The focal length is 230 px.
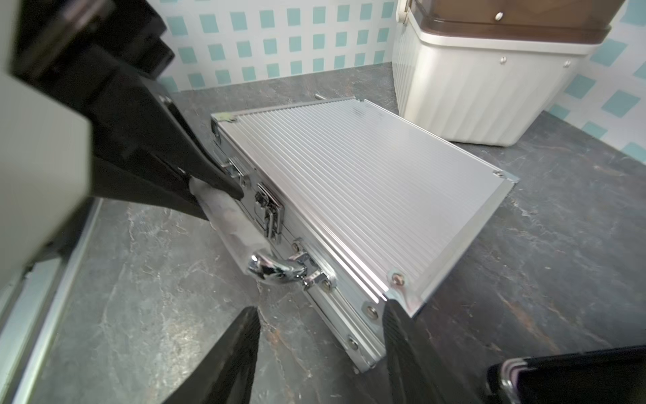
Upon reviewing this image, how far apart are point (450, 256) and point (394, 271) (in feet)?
0.139

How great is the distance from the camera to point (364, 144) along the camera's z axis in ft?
0.678

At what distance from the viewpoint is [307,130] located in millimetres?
209

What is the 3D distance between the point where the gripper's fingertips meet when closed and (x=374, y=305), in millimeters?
25

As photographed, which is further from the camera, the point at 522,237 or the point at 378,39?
the point at 378,39

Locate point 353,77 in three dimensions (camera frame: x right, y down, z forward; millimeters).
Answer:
(79, -247, 506)

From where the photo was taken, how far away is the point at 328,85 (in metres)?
0.482

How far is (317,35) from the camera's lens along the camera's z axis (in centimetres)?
54.8

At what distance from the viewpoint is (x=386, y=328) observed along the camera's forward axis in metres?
0.096

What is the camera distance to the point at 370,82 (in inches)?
19.40

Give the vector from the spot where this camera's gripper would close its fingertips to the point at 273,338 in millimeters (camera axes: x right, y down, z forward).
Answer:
(-37, 56, 87)

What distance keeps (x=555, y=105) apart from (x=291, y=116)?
0.533 meters

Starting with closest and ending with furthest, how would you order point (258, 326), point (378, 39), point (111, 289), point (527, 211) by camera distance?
point (258, 326)
point (111, 289)
point (527, 211)
point (378, 39)

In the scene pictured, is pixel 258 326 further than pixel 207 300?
No

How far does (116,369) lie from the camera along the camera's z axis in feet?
0.551

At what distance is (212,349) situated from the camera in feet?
0.226

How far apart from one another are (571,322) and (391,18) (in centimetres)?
64.9

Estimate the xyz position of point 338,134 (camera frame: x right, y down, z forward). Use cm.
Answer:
(2.0, -5.5, 21.3)

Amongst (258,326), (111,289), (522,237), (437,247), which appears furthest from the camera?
(522,237)

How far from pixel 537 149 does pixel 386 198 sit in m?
0.352

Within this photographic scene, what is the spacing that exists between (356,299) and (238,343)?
57 millimetres

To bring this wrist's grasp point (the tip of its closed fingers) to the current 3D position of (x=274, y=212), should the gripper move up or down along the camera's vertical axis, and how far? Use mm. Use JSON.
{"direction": "up", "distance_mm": 41}

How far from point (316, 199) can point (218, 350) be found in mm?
89

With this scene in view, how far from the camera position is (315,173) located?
162mm

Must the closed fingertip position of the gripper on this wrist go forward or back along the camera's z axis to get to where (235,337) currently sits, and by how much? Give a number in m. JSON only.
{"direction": "back", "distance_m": 0.022}

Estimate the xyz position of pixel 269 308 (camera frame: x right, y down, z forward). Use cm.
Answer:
(-4.2, 9.1, 19.6)

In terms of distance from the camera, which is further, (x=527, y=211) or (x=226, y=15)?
(x=226, y=15)
